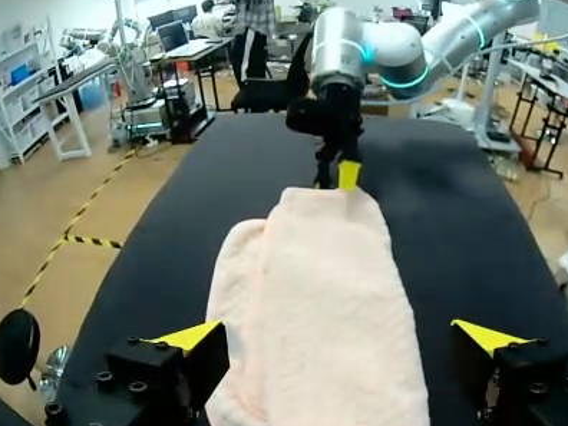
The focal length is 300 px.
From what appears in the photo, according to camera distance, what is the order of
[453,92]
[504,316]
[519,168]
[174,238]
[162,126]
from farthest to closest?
1. [453,92]
2. [162,126]
3. [519,168]
4. [174,238]
5. [504,316]

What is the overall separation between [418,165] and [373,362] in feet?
1.361

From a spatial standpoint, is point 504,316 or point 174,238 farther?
point 174,238

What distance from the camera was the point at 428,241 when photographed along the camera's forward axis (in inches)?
15.73

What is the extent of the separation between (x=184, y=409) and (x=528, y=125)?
3.171 meters

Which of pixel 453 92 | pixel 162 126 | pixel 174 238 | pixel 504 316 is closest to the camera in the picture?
pixel 504 316

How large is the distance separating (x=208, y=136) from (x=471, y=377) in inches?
28.01

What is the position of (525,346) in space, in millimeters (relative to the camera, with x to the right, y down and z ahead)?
(68, 40, 61)

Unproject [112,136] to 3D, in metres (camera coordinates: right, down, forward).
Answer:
(-1.598, -0.674, 2.415)

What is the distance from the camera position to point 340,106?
0.427 meters

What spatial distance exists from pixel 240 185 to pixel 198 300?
0.779 ft

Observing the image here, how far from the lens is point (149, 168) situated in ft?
6.674

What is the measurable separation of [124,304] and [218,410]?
0.644 feet

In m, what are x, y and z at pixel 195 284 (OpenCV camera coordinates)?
(-0.117, 0.092, 0.379)

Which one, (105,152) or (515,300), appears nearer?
(515,300)

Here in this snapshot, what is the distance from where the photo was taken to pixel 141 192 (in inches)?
71.73

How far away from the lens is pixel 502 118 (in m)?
2.231

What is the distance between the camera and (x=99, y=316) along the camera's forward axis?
343mm

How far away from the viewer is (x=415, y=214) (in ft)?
1.454

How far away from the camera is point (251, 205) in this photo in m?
0.492

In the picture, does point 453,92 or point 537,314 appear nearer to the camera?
point 537,314

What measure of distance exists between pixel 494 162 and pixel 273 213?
1998mm

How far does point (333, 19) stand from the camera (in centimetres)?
46.1
